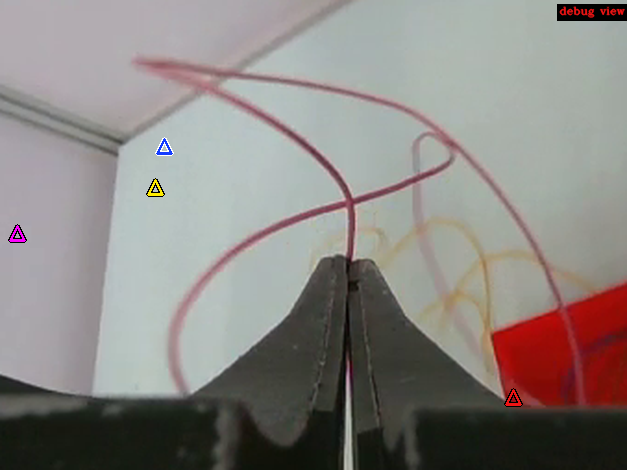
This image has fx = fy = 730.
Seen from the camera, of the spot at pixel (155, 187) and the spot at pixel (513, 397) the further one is the spot at pixel (155, 187).
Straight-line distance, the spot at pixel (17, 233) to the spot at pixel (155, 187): 20.0 centimetres.
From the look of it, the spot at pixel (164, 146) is 101.7 centimetres from the camera.
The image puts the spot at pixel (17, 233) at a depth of 101.4 centimetres.
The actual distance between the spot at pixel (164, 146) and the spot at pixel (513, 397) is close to 68.7 centimetres.
